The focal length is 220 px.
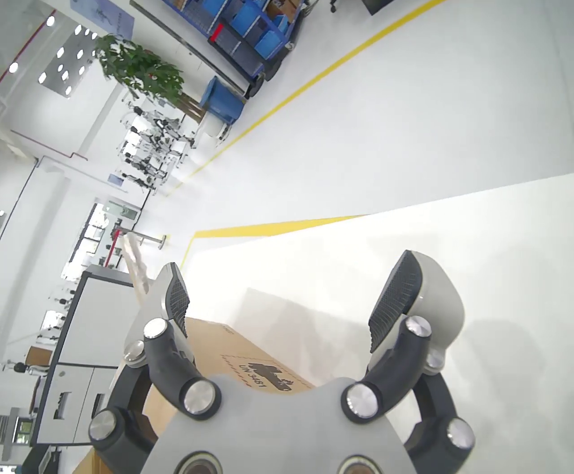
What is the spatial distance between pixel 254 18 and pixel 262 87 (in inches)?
31.56

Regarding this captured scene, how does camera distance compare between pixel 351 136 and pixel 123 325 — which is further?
pixel 351 136

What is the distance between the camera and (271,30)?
8.320ft

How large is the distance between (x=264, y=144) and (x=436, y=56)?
162.2 centimetres

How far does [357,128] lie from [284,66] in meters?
2.16

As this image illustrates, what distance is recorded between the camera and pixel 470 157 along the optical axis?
0.79m

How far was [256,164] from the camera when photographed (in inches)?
89.02

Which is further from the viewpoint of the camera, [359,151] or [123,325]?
[359,151]

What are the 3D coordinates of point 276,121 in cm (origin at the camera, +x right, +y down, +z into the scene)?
(-7.7, -128.7, 227.1)

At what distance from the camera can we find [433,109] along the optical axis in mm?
969

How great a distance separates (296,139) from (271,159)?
0.33 metres

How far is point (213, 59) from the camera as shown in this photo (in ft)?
9.57

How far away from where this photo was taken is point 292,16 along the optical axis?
272.8 cm

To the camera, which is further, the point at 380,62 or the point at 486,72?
the point at 380,62

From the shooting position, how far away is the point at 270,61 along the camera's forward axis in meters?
2.90

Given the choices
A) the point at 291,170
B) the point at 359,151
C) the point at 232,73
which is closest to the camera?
the point at 359,151

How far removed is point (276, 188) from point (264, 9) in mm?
2587

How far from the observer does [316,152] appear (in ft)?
5.10

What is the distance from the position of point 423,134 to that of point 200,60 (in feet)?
11.11

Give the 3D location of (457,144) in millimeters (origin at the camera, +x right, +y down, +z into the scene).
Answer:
(708, -404, 842)

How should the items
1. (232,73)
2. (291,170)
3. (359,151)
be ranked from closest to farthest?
(359,151)
(291,170)
(232,73)

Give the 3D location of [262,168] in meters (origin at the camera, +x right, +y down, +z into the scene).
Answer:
(-0.214, -0.720, 2.136)

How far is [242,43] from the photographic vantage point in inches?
106.45
